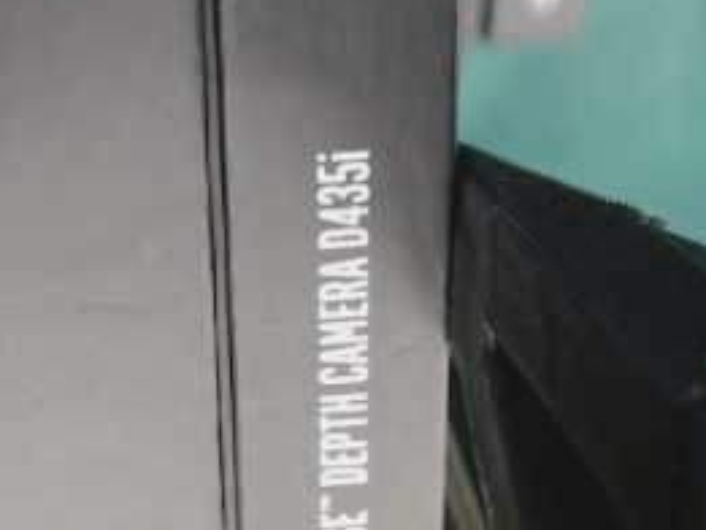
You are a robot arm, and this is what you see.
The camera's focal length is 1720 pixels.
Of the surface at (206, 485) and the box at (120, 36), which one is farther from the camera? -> The surface at (206, 485).
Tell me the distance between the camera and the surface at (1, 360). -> 6.2 in.
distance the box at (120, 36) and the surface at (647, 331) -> 2.2 in.
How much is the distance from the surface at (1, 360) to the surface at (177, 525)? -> 1.0 in.
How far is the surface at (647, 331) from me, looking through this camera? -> 4.4 in.
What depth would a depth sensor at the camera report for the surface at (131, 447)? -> 6.5 in.
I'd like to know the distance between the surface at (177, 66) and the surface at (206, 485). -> 1.7 in.
